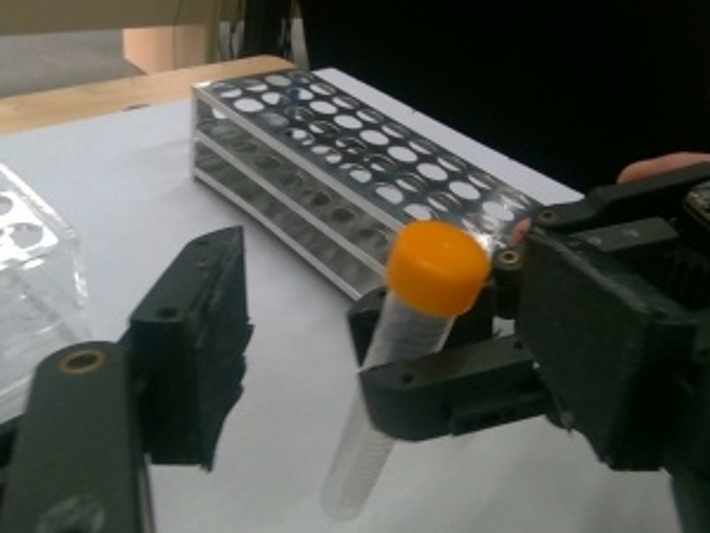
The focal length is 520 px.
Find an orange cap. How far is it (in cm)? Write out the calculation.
Position in the image: (436, 264)
Endpoints: (394, 247), (478, 290)
Span in pixels = sqrt((478 - 394)^2 + (290 - 247)^2) = 94 px
Physical span: about 2.0 cm
Depth = focal length * physical span / span in pixels = 520 * 2.0 / 94 = 11.1 cm
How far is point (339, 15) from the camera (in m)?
1.364
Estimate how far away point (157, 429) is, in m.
0.078
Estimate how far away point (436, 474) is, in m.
0.240
